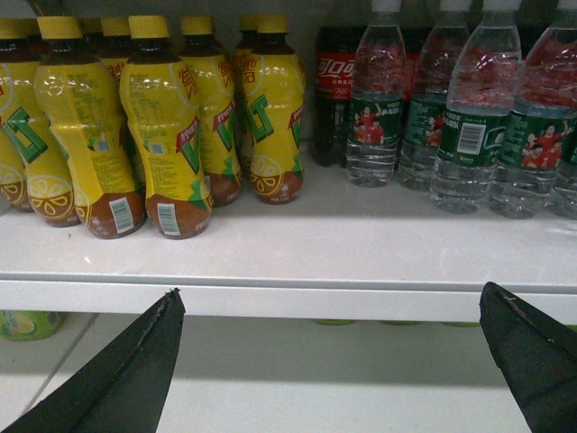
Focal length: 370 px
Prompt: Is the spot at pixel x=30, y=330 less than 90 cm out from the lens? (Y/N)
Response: Y.

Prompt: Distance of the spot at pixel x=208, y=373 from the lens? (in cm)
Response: 52.7 cm.

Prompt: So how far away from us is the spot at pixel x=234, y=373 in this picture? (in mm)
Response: 525 mm.

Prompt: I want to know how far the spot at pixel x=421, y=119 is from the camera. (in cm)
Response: 43.3 cm.

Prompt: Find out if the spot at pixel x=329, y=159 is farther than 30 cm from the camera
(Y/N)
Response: Y.

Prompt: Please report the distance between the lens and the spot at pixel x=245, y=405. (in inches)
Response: 19.1 in.

